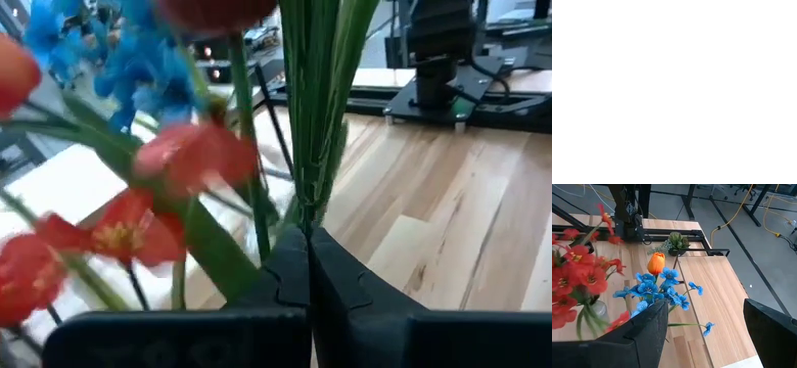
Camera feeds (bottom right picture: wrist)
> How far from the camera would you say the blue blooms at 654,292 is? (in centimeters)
28.2 cm
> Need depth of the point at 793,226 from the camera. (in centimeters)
332.3 cm
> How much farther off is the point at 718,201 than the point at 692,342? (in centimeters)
275.9 cm
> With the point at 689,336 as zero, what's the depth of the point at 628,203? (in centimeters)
8.5 cm
